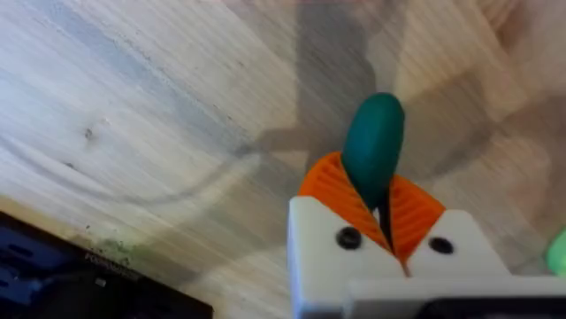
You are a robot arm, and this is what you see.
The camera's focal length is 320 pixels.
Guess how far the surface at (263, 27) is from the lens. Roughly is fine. 167 mm
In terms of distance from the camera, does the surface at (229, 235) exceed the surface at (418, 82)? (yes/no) Yes
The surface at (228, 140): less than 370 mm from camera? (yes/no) Yes
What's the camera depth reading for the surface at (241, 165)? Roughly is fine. 211 mm
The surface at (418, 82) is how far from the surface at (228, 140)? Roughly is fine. 120 mm
